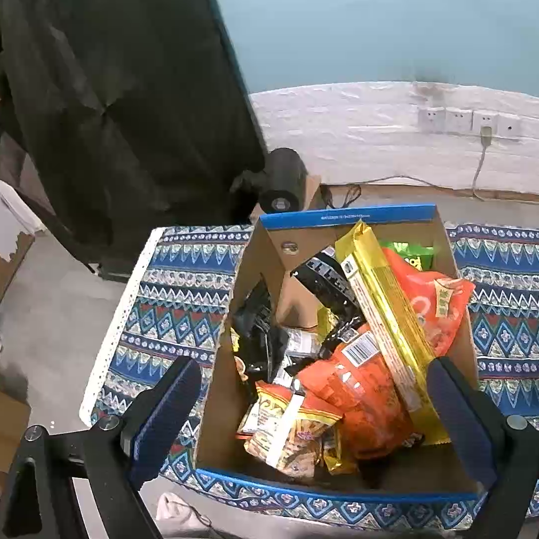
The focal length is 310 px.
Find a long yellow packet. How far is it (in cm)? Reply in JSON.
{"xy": [406, 350], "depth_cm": 24.2}
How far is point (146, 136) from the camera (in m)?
0.473
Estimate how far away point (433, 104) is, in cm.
73.2
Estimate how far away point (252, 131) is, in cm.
85.9
